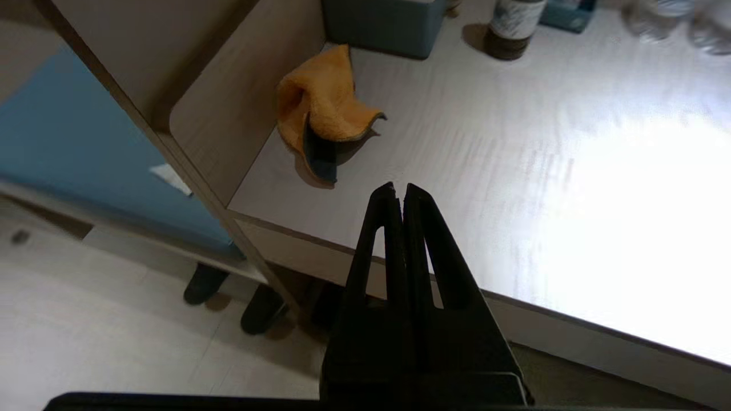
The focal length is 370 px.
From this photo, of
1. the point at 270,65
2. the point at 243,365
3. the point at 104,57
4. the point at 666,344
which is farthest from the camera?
the point at 243,365

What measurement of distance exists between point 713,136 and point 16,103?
1.35m

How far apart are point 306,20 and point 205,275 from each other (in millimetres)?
846

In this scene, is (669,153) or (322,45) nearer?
(669,153)

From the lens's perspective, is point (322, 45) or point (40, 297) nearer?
point (322, 45)

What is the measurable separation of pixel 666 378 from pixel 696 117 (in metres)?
0.34

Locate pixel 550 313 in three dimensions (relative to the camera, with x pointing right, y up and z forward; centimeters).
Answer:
(18.8, -10.7, 38.0)

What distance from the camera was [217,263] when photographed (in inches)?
30.30

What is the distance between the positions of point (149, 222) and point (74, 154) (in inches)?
9.92

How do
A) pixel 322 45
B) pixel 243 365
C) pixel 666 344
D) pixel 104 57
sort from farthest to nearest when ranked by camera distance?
1. pixel 243 365
2. pixel 322 45
3. pixel 666 344
4. pixel 104 57

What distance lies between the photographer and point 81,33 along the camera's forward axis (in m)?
0.24

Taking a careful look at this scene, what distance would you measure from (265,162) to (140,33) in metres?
0.21

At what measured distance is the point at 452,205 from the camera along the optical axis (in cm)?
43.7

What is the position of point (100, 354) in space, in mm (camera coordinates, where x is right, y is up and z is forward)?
(-781, -424, 1076)

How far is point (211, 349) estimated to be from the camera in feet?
3.50

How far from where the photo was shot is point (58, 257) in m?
1.21

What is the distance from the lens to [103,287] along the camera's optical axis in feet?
3.80

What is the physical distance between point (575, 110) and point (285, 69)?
393 millimetres

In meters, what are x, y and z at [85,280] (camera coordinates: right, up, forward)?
(-0.895, -0.224, 1.169)

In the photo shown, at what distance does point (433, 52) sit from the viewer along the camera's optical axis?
0.56 m

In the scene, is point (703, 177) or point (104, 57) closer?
point (104, 57)

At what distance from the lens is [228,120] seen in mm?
395

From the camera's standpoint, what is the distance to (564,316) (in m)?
0.38
